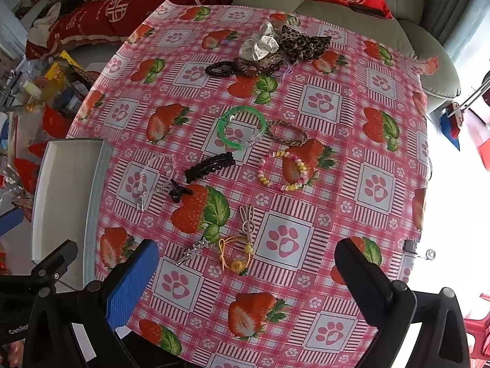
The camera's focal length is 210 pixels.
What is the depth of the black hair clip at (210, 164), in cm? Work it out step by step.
Physical size: about 8.0 cm
Endpoints: (185, 175), (232, 156)
Size in pixels = sqrt((232 - 185)^2 + (175 - 156)^2) = 51 px
Depth = focal length * physical size / size in pixels = 210 * 8.0 / 51 = 32.9 cm
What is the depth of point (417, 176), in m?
0.294
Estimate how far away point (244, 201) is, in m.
0.307
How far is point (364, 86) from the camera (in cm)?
34.7
